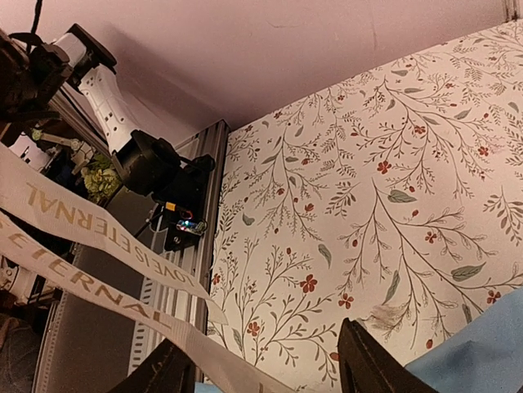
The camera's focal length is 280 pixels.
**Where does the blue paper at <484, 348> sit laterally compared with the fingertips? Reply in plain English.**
In the left-right direction, the blue paper at <484, 348> is displaced from the claw by 4.5 in right.

